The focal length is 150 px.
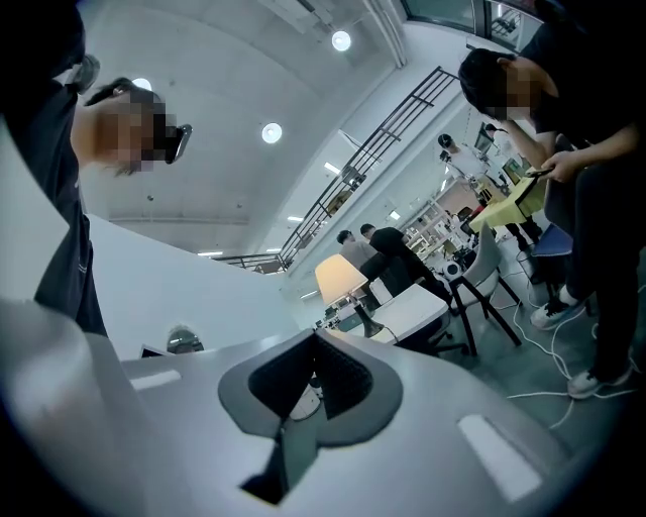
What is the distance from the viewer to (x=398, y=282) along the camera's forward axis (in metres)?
1.369

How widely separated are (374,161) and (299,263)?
3.431 metres

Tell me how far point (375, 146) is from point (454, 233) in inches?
103.57

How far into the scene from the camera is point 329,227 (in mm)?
3877

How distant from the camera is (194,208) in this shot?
403.8 centimetres

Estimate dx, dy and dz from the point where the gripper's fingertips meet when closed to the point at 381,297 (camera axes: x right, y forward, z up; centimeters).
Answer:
(38.6, 78.9, -20.7)

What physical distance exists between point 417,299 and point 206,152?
508.7 cm

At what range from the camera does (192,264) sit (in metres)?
1.962

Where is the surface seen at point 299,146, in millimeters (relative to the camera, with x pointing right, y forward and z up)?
(-608, 4032, 3248)

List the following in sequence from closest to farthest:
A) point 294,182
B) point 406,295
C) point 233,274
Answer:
point 406,295 → point 233,274 → point 294,182

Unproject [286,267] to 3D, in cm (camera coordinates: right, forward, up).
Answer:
(-113.8, 514.6, -40.1)

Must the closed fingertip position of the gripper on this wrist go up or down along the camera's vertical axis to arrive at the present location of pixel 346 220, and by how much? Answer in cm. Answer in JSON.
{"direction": "up", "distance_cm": 89.5}

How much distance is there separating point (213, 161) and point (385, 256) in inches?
188.25

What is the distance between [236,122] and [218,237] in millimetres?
4089

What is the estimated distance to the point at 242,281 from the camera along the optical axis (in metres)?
2.413

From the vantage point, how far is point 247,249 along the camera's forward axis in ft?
20.560

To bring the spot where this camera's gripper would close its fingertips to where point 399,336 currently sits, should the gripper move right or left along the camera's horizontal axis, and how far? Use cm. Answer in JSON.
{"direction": "right", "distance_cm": 22.9}

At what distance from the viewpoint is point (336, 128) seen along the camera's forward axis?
12.137 ft

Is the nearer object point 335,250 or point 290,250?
point 335,250

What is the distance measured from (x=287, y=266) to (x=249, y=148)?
3789mm

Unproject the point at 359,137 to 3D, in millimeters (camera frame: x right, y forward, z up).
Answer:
(1032, 3318, 3016)

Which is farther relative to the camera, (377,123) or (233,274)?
(377,123)

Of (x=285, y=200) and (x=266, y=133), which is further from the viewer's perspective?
(x=285, y=200)

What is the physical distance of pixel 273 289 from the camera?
2.725m

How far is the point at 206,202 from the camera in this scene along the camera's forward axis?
4140mm

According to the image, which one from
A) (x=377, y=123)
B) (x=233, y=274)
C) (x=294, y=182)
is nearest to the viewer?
(x=233, y=274)

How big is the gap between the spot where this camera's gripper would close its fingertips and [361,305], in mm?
553
